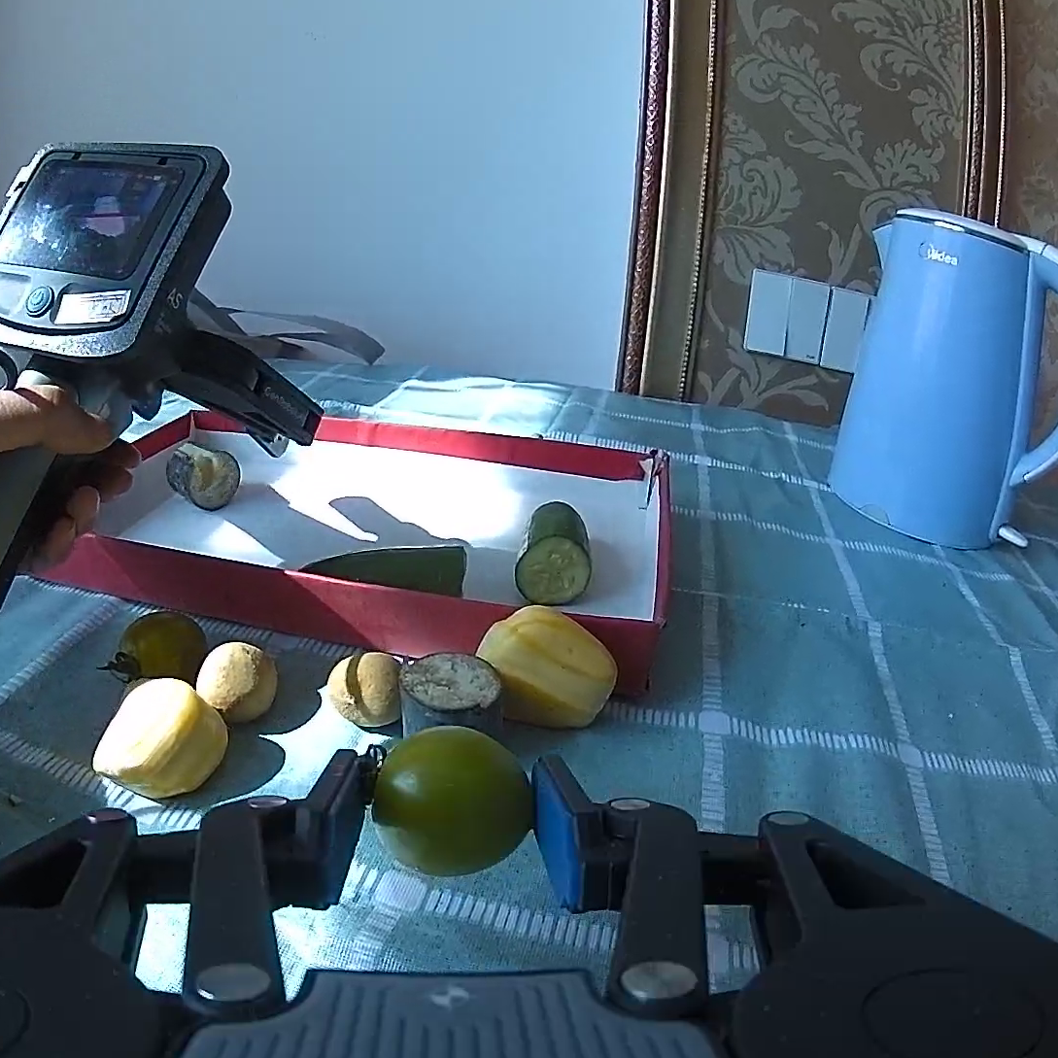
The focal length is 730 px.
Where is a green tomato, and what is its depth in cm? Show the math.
Location: (451, 796)
Edges: (379, 831), (523, 769)
Span in pixels = √((523 − 379)² + (831 − 769)²) = 157 px
True span ≈ 2.9 cm
Depth = focal length × true span ÷ span in pixels = 730 × 2.9 ÷ 157 = 13.5 cm
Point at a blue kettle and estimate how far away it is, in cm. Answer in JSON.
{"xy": [931, 458], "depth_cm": 41.8}
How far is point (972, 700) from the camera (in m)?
0.277
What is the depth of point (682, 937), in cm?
6.3
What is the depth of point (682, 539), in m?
0.409
